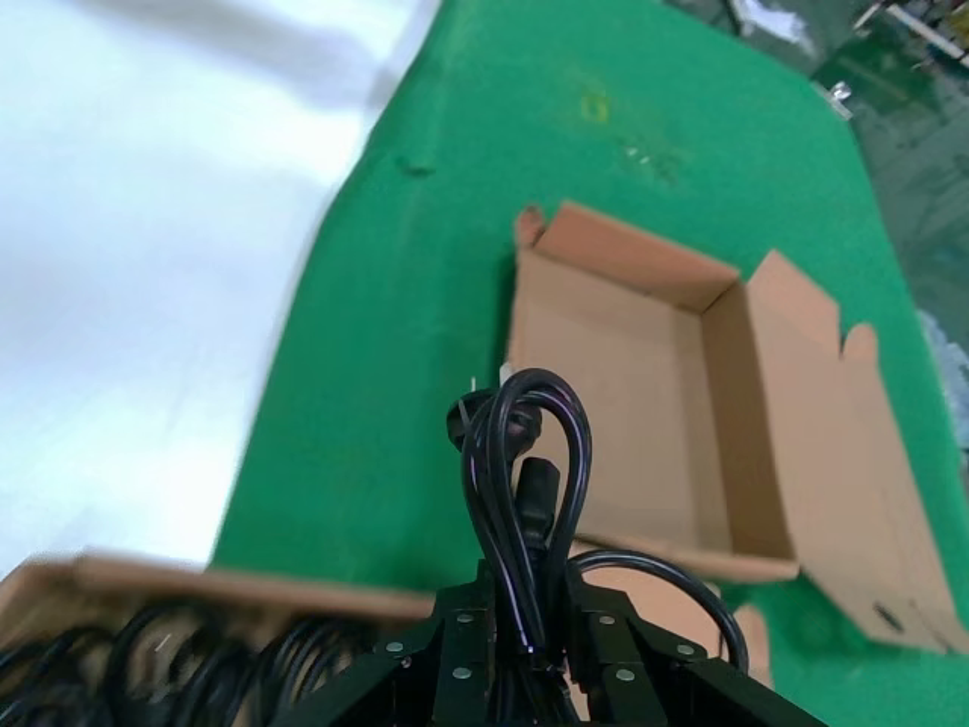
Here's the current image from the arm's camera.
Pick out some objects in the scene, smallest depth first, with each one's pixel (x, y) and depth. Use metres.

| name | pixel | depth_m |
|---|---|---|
| open cardboard box | [41, 599] | 0.255 |
| cardboard box of cables | [84, 638] | 0.256 |
| cardboard box of cables | [736, 432] | 0.463 |

